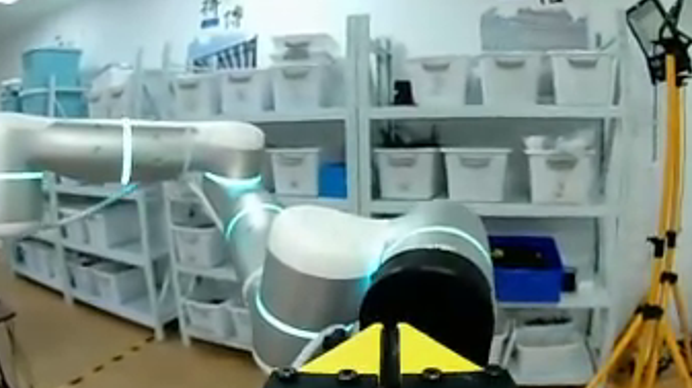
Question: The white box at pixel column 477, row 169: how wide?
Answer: 0.8 feet

